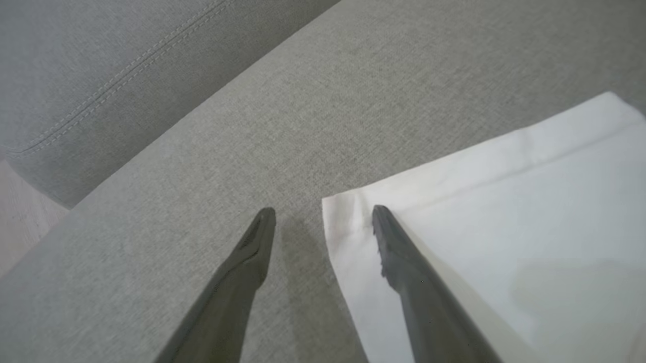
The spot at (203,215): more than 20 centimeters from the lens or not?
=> no
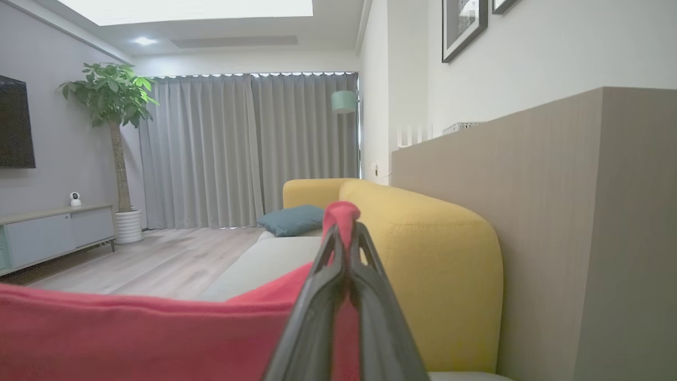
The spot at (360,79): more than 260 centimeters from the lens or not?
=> yes
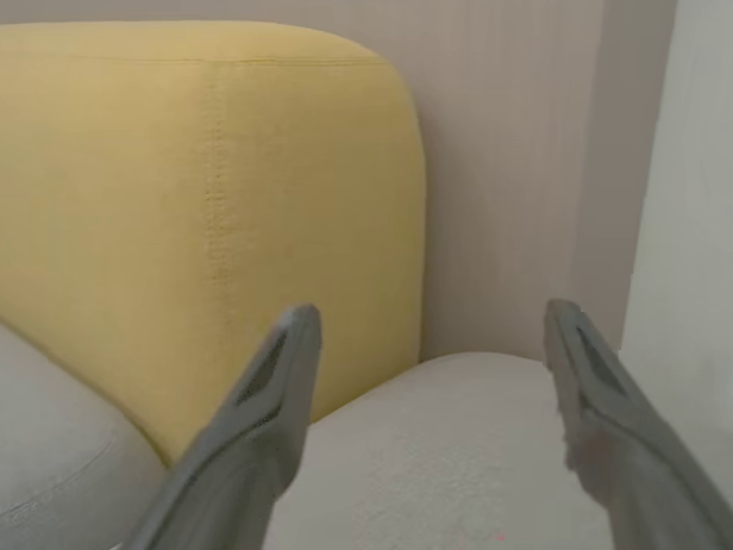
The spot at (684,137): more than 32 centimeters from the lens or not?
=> yes
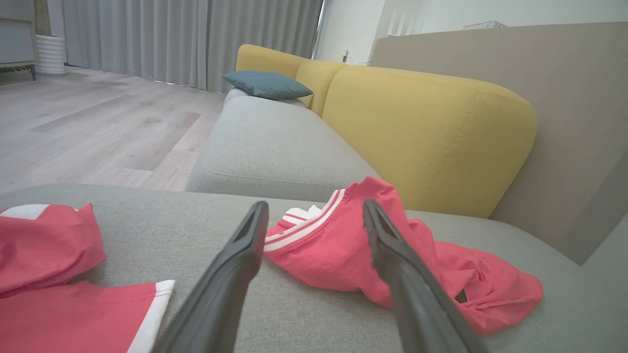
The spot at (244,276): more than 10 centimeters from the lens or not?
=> no
